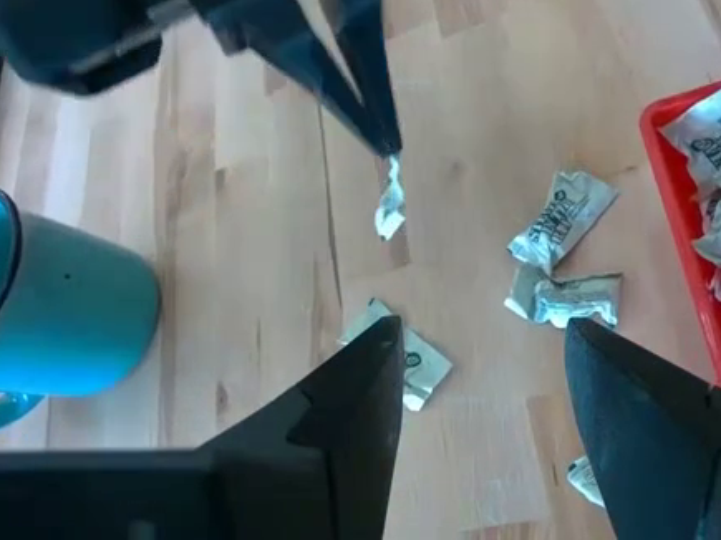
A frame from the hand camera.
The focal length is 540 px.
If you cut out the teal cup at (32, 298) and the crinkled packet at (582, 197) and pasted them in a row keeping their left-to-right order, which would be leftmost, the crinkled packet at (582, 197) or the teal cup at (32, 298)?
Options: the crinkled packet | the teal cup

the teal cup

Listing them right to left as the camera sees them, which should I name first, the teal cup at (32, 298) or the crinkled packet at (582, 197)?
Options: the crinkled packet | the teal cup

the crinkled packet

